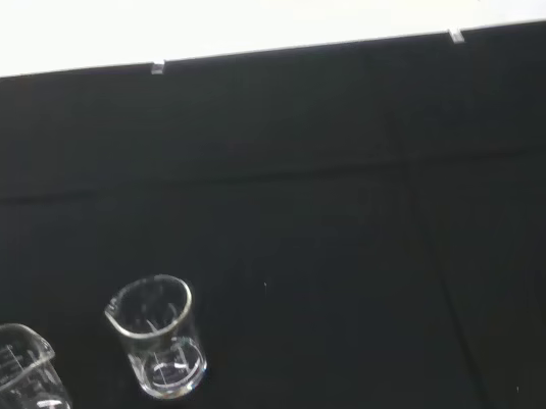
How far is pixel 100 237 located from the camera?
0.745m

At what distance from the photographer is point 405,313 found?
0.621 metres

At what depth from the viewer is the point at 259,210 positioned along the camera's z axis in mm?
755

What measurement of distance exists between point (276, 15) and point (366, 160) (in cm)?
144.8

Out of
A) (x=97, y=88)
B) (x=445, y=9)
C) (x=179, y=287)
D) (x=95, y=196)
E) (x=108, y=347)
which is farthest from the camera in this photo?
(x=445, y=9)

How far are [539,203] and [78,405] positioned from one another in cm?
53.9

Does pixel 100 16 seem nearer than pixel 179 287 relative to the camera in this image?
No

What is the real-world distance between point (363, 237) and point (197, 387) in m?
0.249

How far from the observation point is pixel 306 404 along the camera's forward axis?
0.557 metres

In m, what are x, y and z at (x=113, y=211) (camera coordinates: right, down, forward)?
(-0.195, 0.009, 0.776)

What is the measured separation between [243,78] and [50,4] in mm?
1607

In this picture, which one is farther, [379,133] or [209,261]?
[379,133]

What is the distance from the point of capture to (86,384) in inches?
23.45

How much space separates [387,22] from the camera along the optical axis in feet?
6.675

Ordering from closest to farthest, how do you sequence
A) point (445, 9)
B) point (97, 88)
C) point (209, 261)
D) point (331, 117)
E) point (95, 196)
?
point (209, 261), point (95, 196), point (331, 117), point (97, 88), point (445, 9)

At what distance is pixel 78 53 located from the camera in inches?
78.92

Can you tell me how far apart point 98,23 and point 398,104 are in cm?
155.2

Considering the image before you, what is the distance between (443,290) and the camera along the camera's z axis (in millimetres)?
639

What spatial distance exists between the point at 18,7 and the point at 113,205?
6.034 feet

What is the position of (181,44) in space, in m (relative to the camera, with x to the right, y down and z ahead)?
(-0.294, -0.515, 2.003)

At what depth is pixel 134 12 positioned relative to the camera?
221.2cm

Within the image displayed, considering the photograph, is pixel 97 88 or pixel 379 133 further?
pixel 97 88

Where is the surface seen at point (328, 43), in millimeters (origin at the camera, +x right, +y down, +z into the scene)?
(95, -278, 1066)
